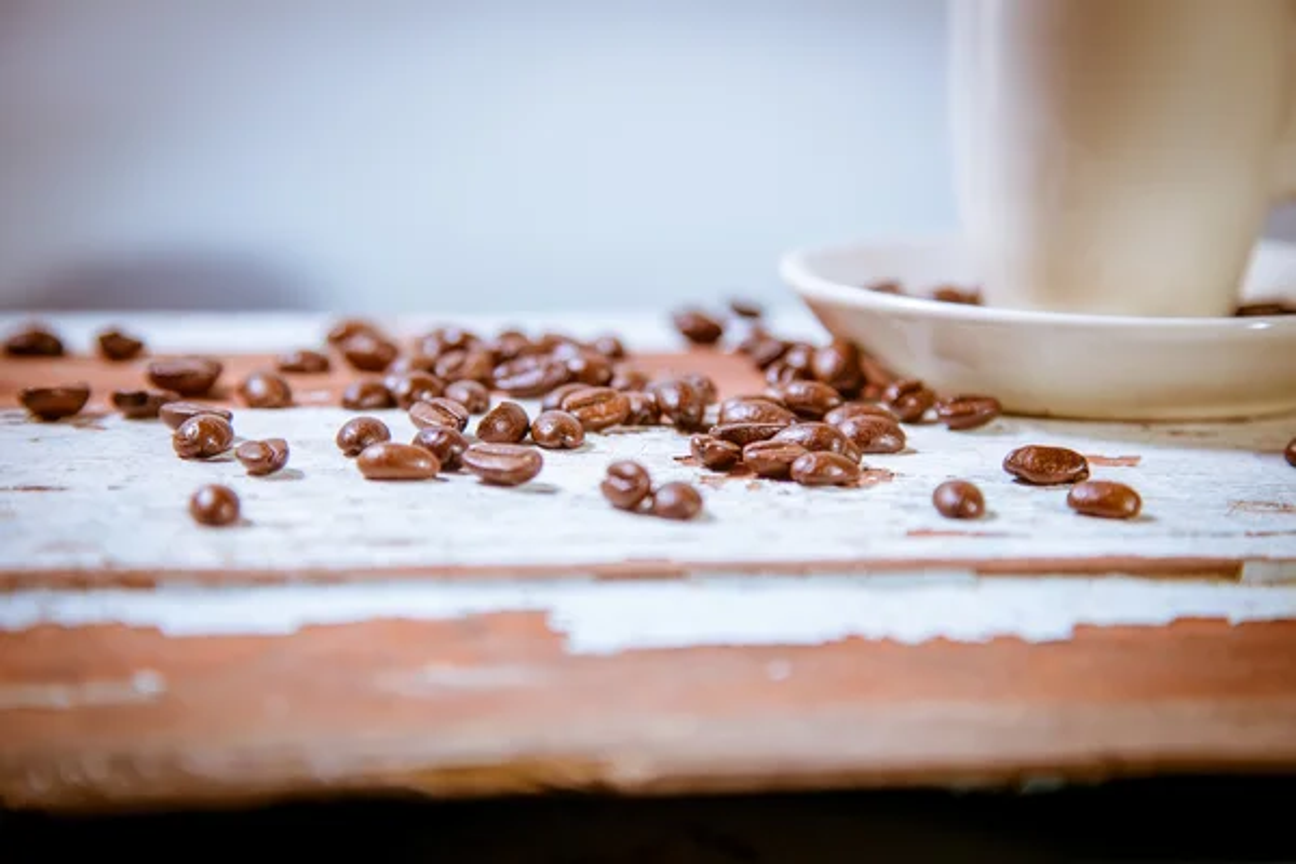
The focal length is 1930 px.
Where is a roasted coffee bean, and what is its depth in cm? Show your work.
Location: (1046, 465)
Edges: (1005, 463), (1087, 469)
Size in the image = sqrt((1087 - 1005)**2 + (469 - 463)**2) = 82 px
Actual size ~ 1.2 cm
Depth = focal length * actual size / size in the image = 1930 * 1.2 / 82 = 28.2 cm
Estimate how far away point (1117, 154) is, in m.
0.310
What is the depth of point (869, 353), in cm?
32.4
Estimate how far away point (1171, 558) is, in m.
0.237
